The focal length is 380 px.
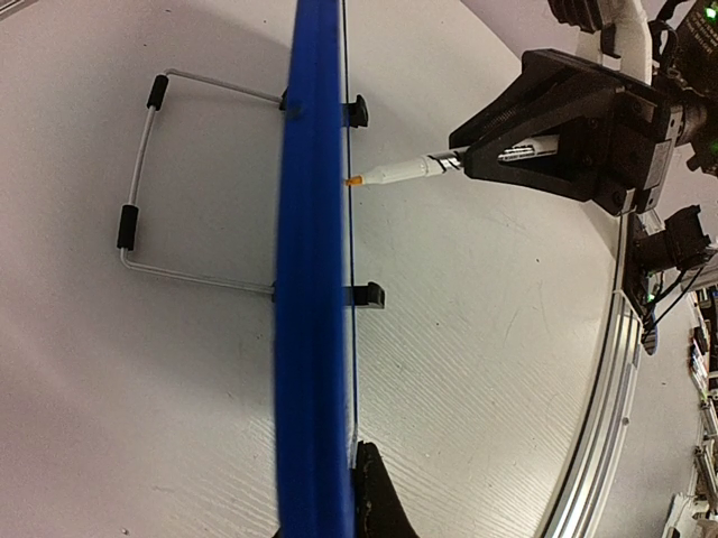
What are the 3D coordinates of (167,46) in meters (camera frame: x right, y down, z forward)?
(-0.149, -0.177, 0.255)

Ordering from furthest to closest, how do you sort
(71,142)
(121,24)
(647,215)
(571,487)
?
(647,215) → (571,487) → (121,24) → (71,142)

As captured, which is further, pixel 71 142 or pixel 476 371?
pixel 476 371

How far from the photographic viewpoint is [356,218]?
0.290 m

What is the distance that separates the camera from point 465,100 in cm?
41.4

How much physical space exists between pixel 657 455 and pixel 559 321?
372mm

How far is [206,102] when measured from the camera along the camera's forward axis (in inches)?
10.14

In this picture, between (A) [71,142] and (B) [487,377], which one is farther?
(B) [487,377]

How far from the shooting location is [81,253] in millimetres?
191

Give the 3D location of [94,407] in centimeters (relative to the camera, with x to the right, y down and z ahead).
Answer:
(-14.3, 8.2, 17.1)

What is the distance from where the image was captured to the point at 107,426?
171 mm

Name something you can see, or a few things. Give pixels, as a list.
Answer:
- wire stand [128,228]

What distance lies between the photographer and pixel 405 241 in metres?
0.304

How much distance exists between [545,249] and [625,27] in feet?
0.991

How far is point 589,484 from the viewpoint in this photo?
0.320m

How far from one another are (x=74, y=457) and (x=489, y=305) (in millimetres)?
337

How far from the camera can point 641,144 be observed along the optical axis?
0.465 feet

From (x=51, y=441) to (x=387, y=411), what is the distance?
0.718ft
